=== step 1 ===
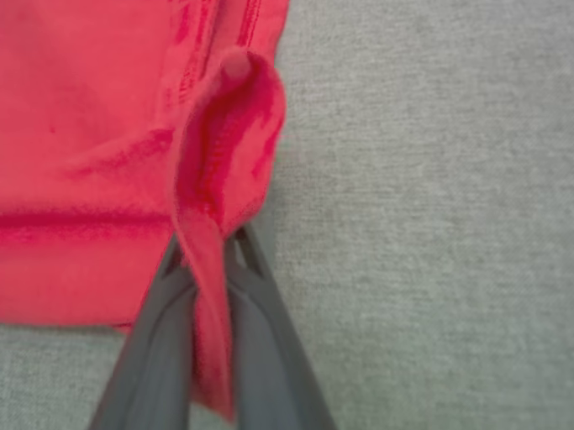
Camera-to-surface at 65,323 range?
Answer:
116 mm
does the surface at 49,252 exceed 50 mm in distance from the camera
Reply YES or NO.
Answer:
YES
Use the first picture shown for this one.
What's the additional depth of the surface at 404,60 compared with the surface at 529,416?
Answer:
42 mm
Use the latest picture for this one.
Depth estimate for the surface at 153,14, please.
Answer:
160 mm
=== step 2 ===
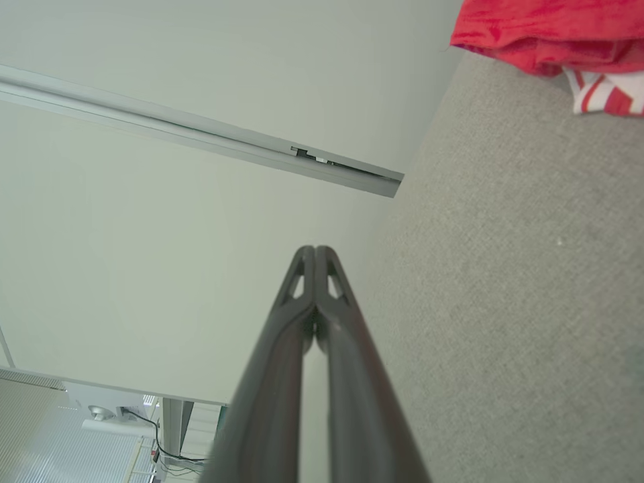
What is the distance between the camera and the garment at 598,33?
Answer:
118 mm
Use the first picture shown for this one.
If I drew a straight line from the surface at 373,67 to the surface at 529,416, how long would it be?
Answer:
106 mm
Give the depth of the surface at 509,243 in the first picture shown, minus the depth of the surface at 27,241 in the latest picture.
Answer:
-693 mm
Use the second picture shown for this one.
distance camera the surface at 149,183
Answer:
724 mm
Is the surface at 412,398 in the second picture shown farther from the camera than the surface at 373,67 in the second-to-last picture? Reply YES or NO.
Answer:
YES
